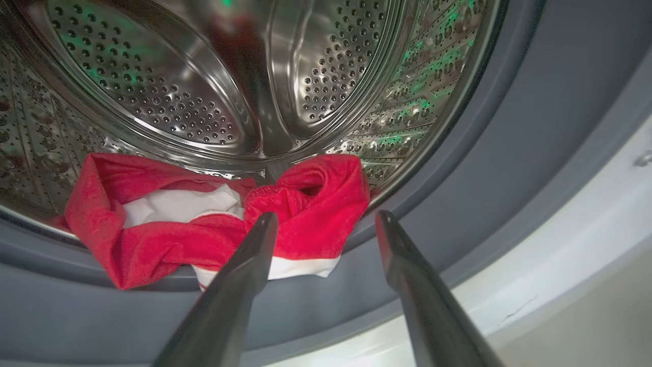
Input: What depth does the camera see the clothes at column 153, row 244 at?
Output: 170 mm
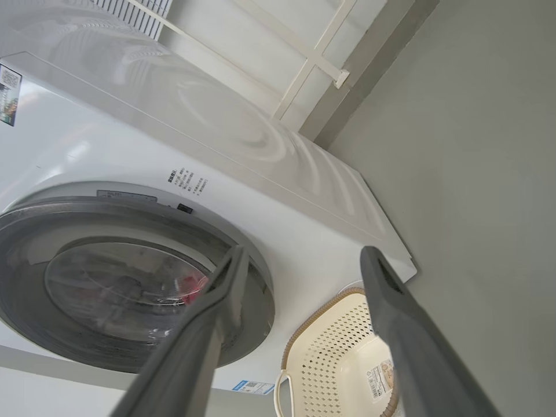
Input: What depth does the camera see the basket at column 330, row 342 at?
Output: 640 mm
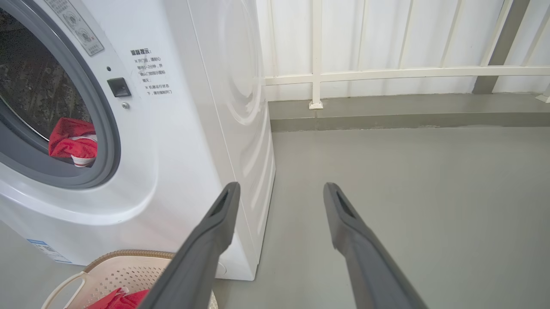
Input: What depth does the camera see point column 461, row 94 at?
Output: 1028 mm
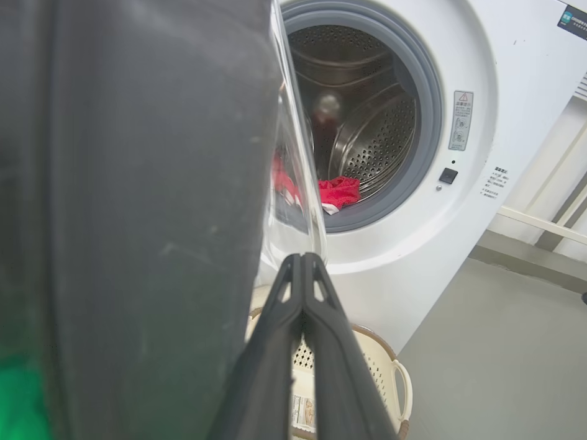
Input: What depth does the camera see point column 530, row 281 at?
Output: 1284 mm
